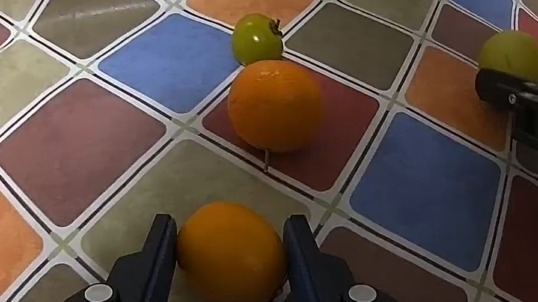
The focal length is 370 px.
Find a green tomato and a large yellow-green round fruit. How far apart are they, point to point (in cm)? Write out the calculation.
Green tomato: pixel (258, 38), depth ≈ 17.7 cm
Large yellow-green round fruit: pixel (512, 52), depth ≈ 15.6 cm
Offset across the image ≈ 14.1 cm
Depth offset = 17.7 - 15.6 = 2.1 cm
Total distance = √(offset across the image² + depth offset²) = √(14.1² + 2.1²) = 14.3 cm
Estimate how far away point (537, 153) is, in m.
0.16
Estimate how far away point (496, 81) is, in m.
0.16
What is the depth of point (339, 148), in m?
0.16
